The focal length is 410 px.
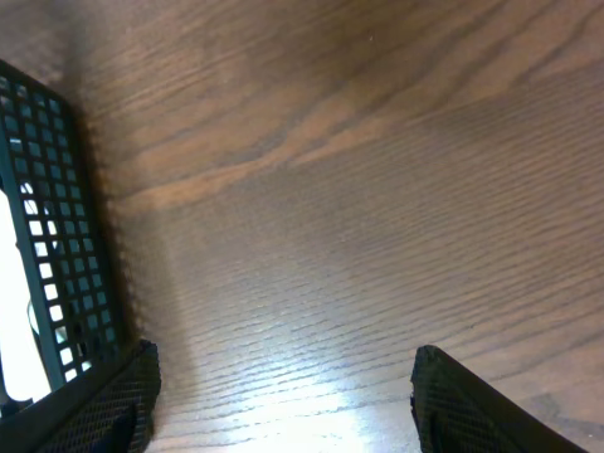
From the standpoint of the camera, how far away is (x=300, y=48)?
0.876 ft

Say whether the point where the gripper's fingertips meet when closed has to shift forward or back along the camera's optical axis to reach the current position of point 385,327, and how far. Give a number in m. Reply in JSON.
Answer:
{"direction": "forward", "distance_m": 0.168}

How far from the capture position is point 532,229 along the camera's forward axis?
24.9 cm

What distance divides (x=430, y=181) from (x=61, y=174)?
0.772 feet

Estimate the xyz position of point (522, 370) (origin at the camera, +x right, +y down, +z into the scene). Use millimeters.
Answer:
(133, 87, 252)

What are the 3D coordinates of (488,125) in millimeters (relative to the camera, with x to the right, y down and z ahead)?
(113, -62, 252)

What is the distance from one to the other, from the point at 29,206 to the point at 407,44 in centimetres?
24.6

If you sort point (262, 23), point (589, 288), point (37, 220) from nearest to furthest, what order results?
point (37, 220), point (589, 288), point (262, 23)

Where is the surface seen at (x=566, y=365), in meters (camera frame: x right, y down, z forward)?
(0.157, 0.083, 0.248)

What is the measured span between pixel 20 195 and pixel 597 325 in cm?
33.1

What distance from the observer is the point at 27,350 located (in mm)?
285

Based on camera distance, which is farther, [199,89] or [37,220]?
[199,89]

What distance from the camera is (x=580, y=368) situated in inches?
9.73

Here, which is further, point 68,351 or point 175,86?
point 175,86

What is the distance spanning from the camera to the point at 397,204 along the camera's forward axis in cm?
26.0

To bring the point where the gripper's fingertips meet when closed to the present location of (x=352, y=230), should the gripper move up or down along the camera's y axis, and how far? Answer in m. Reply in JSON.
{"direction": "up", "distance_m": 0.032}

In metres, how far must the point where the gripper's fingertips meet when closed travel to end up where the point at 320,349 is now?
0.18

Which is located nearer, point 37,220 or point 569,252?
point 37,220

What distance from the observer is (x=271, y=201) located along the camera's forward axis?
272 millimetres

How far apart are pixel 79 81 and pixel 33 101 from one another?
0.05 m

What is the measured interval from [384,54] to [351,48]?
21 millimetres

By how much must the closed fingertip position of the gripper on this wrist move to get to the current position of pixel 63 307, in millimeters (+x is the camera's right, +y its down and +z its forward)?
(-129, 11, 126)

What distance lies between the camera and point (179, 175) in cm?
28.0

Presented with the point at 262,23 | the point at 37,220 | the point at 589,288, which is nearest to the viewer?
the point at 37,220

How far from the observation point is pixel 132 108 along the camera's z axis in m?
0.28

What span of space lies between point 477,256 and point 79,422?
240 mm

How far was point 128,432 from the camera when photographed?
0.08 metres
